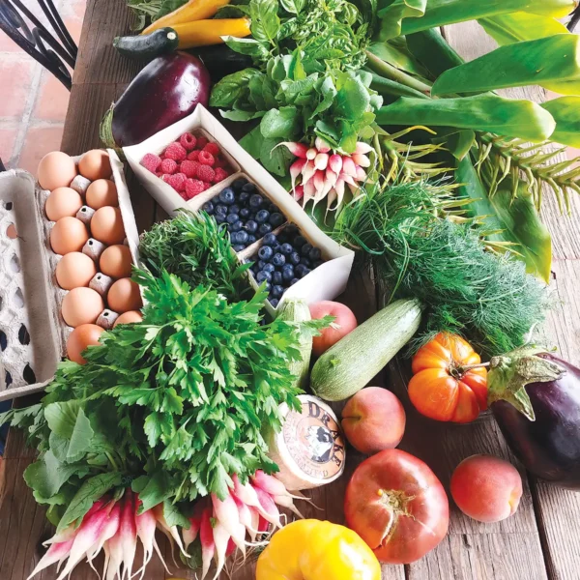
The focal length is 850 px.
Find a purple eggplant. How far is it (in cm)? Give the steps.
Pixel: (157, 99)
Endpoints: (102, 140), (202, 64)
Apparent span = sqrt((202 - 102)^2 + (140 - 64)^2) = 126 px
Physical span ≈ 13.9 cm
Distance = focal length * physical span / apparent span = 850 * 13.9 / 126 = 93.8 cm
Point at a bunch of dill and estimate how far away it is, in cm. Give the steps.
Pixel: (444, 268)
Endpoints: (355, 200), (529, 330)
Apparent span = sqrt((529 - 355)^2 + (330 - 200)^2) = 217 px
Physical span ≈ 21.9 cm
Distance = focal length * physical span / apparent span = 850 * 21.9 / 217 = 85.8 cm
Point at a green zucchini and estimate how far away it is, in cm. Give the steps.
Pixel: (364, 351)
Endpoints: (315, 393), (420, 303)
Apparent span = sqrt((420 - 315)^2 + (393 - 303)^2) = 138 px
Physical span ≈ 13.6 cm
Distance = focal length * physical span / apparent span = 850 * 13.6 / 138 = 83.8 cm
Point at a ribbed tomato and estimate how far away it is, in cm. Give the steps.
Pixel: (396, 507)
Endpoints: (372, 456), (421, 557)
Apparent span = sqrt((421 - 372)^2 + (557 - 456)^2) = 112 px
Physical span ≈ 10.1 cm
Distance = focal length * physical span / apparent span = 850 * 10.1 / 112 = 76.7 cm
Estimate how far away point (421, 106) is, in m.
0.907
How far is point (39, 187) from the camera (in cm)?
90.6
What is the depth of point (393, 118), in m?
0.926
